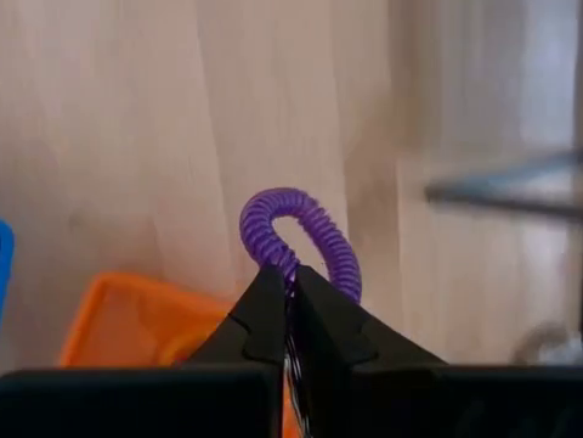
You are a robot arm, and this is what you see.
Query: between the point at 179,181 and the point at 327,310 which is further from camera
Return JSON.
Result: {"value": "point at 179,181"}
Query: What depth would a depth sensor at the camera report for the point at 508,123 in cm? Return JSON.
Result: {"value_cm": 36.1}
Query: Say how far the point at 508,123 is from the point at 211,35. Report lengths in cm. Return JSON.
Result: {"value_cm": 26.9}
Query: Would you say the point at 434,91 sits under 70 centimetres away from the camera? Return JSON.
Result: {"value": true}
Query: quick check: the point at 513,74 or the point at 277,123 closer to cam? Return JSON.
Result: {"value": "point at 277,123"}
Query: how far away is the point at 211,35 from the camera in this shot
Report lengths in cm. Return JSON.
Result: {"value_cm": 23.4}
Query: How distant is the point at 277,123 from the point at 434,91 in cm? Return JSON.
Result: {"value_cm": 13.7}
